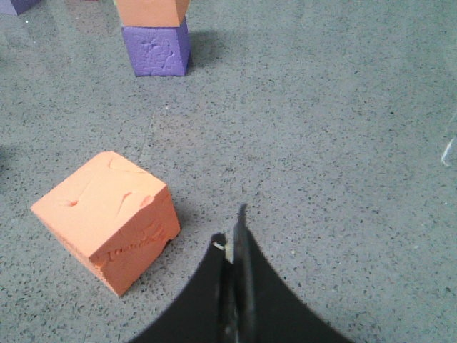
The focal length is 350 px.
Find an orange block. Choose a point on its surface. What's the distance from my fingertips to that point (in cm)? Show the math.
Where the fingertips would meet: pixel (235, 259), depth ≈ 11.7 cm
Orange block: pixel (146, 13), depth ≈ 35.2 cm
Ahead = object depth − fingertip depth = 35.2 − 11.7 = 23.5 cm
Right of the fingertips ≈ -8.2 cm
Down from the fingertips ≈ -18.0 cm
Distance = √(ahead² + right² + down²) = √(23.5² + (-8.2)² + (-18.0)²) = 30.7 cm
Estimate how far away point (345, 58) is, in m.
0.408
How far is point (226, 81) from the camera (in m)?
0.394
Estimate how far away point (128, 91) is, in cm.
39.3
